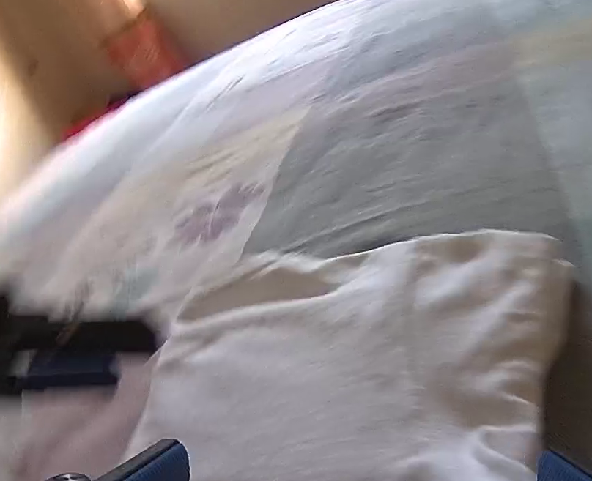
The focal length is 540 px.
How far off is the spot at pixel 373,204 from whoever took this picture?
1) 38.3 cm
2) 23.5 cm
1)
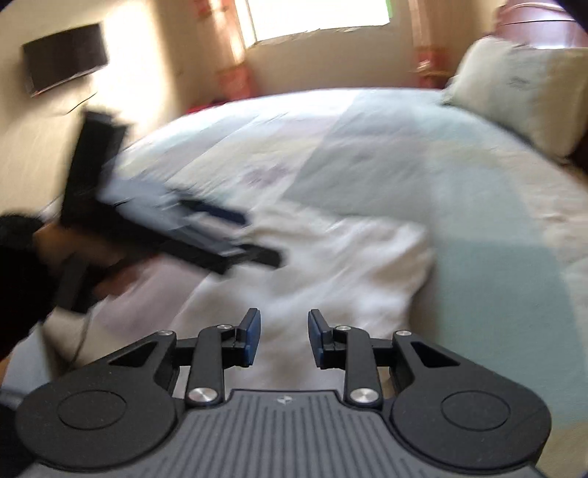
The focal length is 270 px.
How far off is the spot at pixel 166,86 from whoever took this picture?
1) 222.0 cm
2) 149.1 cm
1)
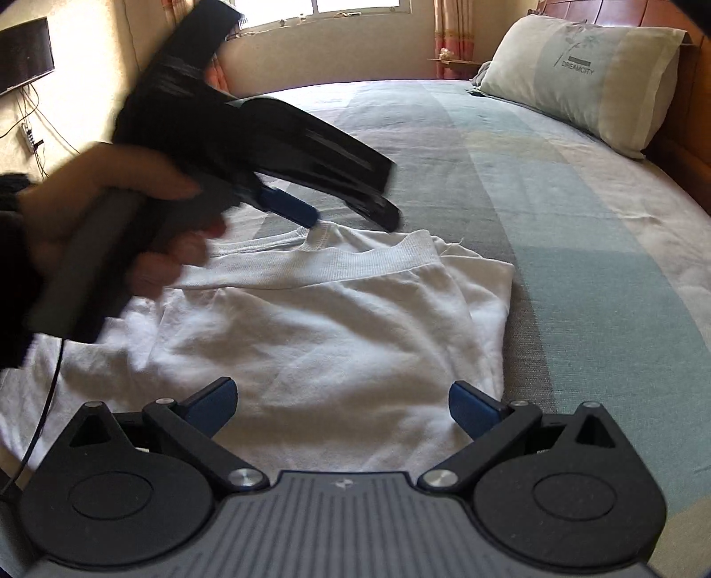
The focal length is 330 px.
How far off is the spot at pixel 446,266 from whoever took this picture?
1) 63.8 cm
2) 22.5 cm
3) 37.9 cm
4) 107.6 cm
2)
